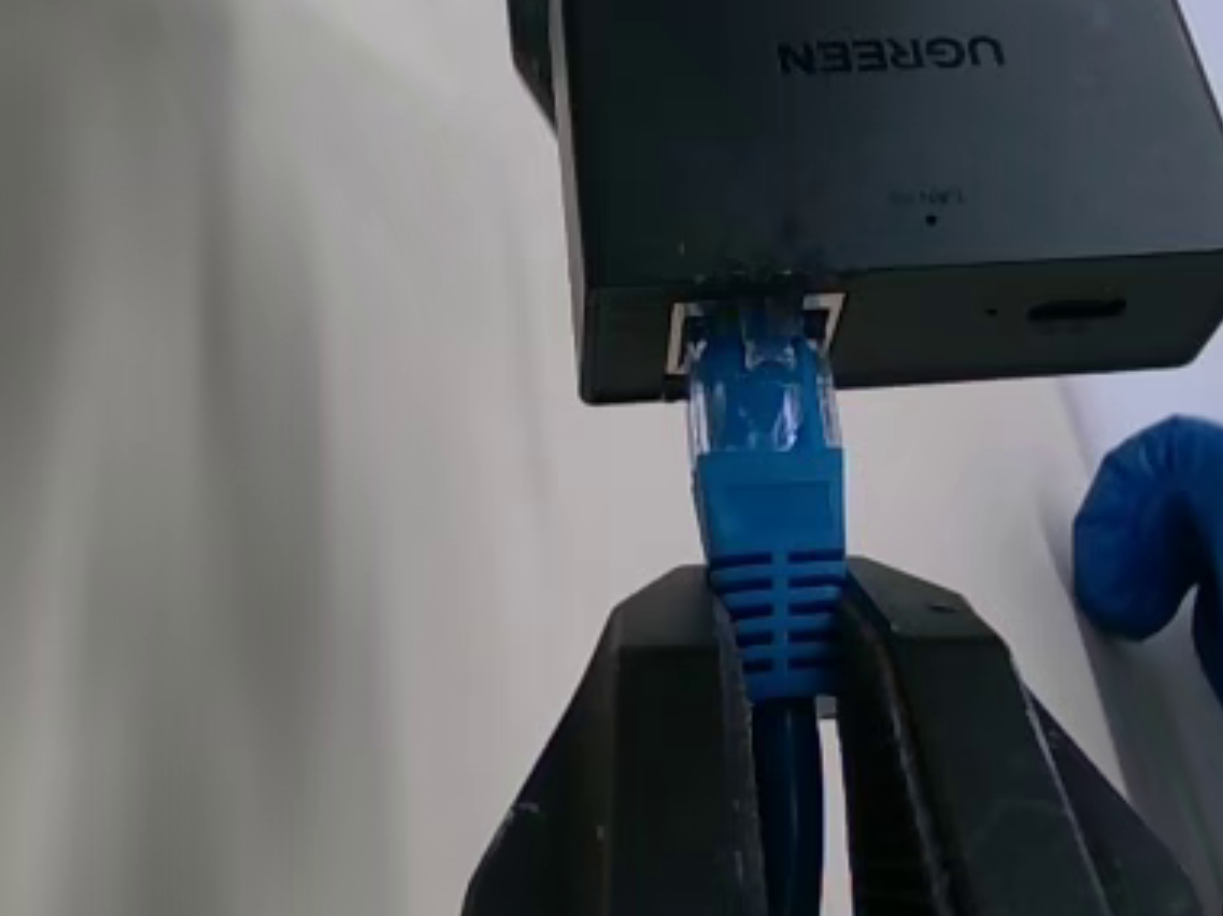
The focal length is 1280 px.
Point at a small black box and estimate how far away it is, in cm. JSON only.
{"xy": [908, 101], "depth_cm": 11.1}
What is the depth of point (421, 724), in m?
0.23
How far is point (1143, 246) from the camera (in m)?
0.11
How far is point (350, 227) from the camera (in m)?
0.28
